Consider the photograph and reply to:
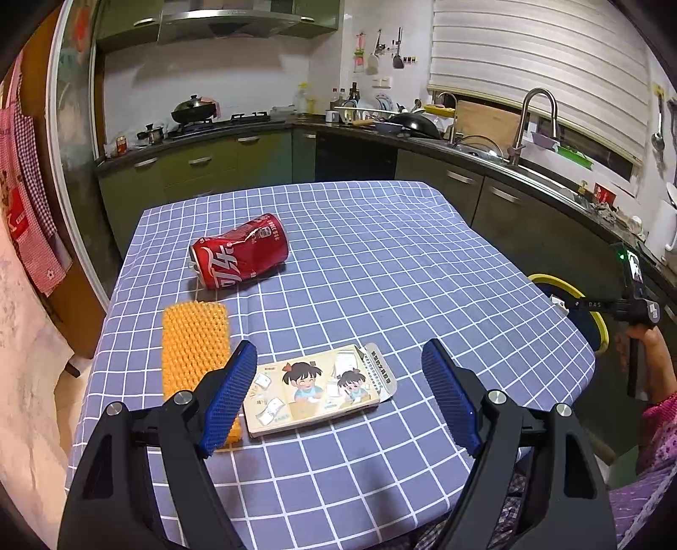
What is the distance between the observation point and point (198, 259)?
242 millimetres

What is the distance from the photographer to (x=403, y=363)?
0.218m

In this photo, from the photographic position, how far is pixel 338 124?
4.512 feet

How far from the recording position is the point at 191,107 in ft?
3.748

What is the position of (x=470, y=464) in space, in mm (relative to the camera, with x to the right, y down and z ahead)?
(101, 140, 139)

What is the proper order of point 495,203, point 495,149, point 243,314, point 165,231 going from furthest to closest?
point 495,149 > point 495,203 > point 165,231 > point 243,314

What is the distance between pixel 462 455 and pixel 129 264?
1.565 feet

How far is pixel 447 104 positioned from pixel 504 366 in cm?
164.1

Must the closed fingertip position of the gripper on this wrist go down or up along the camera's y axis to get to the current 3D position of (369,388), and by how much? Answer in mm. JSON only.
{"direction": "down", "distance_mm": 47}

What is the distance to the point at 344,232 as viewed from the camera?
40.3 centimetres

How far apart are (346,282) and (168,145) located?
1415 mm

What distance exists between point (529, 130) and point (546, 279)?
1.087m

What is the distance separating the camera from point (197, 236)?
37.6cm

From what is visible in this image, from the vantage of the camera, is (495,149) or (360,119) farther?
(360,119)

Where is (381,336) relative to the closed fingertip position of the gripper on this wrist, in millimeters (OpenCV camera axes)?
(43, 20, 112)

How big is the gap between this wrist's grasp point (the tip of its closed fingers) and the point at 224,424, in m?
0.071

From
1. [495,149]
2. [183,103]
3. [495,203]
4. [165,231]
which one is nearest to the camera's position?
[165,231]

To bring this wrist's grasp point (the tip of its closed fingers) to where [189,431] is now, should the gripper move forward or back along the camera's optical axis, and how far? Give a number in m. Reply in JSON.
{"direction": "back", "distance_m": 0.073}

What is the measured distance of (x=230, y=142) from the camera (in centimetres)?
129.8

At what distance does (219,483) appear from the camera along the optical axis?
123mm

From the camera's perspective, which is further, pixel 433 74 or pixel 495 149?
pixel 433 74

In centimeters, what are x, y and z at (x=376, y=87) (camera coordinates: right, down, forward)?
(28.8, -134.6, 145.2)

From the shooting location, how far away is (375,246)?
37.6 cm

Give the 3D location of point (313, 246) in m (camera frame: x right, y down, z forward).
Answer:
(-0.031, -0.047, 0.367)

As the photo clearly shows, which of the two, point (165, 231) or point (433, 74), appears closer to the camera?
point (165, 231)

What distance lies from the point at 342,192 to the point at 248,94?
5.858ft

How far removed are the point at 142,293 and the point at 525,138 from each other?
5.125 feet
